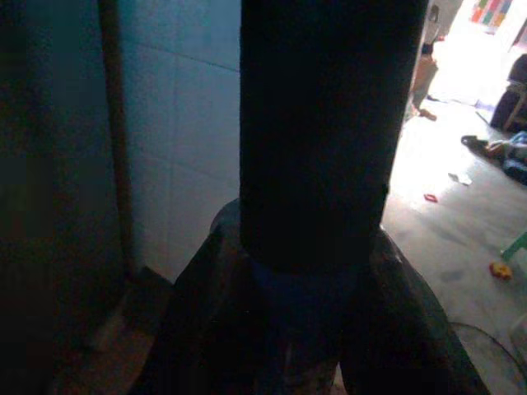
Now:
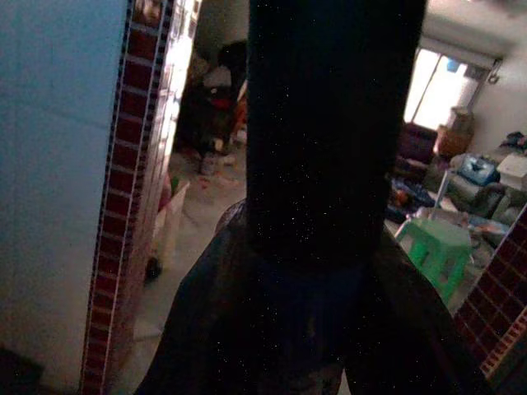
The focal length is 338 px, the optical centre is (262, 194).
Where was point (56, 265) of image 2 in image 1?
[206, 211]
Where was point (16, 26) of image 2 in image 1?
out of view
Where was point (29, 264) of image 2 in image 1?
[184, 209]
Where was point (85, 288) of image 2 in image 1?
hidden
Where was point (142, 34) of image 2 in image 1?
out of view
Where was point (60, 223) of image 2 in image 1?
[210, 172]
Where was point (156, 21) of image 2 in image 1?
out of view
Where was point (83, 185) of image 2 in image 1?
[232, 134]
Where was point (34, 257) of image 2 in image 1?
[188, 203]
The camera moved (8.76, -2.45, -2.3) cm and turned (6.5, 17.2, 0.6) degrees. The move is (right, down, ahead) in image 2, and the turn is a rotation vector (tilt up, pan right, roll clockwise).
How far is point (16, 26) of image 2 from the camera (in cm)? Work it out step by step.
Same point in image 1: out of view, so can't triangulate
Depth ≈ 54.7 cm
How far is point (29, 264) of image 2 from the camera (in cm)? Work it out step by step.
Same point in image 1: (184, 209)
Lens distortion: small
With the camera's turn undone = (184, 209) rotated by (-6.5, -17.2, -0.6) degrees = (64, 254)
Disparity in x = 64 - 29 = 35 px
Pixels from centre = 64 - 262 = -198 px
Depth = (focal length · move right - pixels from centre · move ahead) / disparity = (338 · 8.76 - (-198) · (-2.3)) / 35 = (2960.88 - 455.4) / 35 = 2505.48 / 35 = 71.6 cm
